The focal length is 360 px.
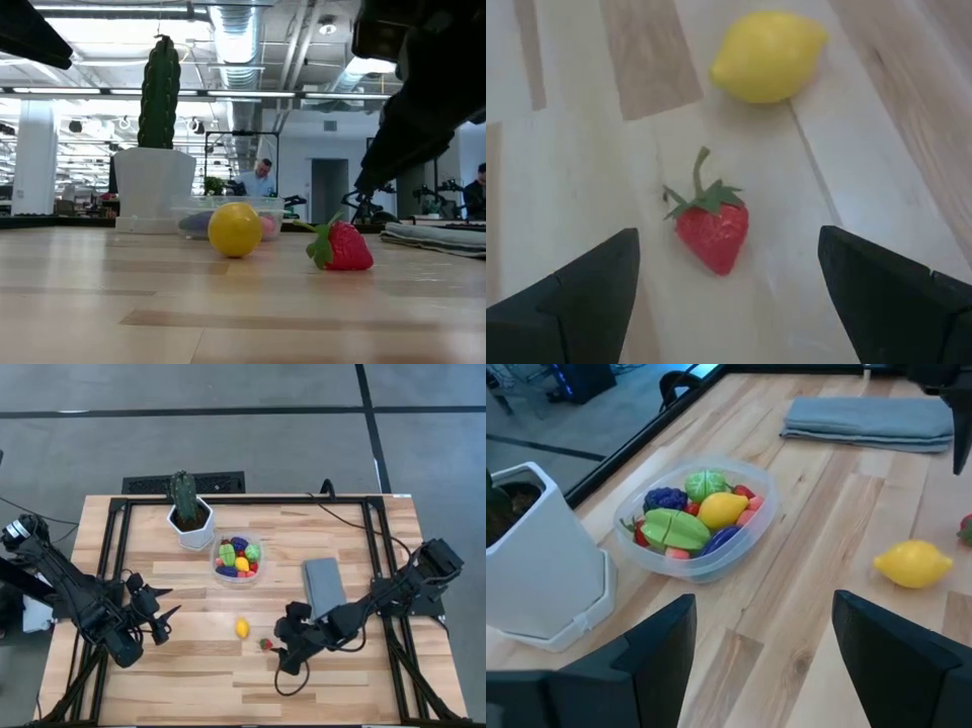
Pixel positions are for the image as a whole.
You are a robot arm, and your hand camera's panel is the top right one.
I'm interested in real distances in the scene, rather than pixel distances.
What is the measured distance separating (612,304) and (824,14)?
20.1 centimetres

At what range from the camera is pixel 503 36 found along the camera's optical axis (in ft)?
0.727

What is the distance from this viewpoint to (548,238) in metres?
0.175

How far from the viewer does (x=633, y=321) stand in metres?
0.160

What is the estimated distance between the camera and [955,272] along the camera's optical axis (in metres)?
0.163

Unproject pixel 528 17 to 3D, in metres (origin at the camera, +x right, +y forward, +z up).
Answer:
(-0.134, 0.226, 0.110)

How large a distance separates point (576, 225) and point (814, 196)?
120mm

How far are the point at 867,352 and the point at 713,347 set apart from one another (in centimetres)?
8.7

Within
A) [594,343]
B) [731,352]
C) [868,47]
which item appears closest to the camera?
[594,343]

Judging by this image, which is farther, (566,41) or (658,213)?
(566,41)

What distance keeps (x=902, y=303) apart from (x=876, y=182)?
0.113 meters

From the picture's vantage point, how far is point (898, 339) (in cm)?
7.5

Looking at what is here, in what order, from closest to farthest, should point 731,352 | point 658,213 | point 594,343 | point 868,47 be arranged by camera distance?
point 594,343 < point 731,352 < point 658,213 < point 868,47

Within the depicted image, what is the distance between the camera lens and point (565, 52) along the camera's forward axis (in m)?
0.214

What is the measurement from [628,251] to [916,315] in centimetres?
6.4

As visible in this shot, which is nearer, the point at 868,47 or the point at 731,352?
the point at 731,352

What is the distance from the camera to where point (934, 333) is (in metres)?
0.065

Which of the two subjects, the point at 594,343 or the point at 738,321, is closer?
the point at 594,343

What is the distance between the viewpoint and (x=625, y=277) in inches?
3.46

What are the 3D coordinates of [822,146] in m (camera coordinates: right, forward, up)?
(0.047, 0.185, 0.018)

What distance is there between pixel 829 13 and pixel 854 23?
0.051ft

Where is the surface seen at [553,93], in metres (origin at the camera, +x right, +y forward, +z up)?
(-0.106, 0.204, 0.053)

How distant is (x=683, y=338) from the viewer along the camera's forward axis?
0.157m
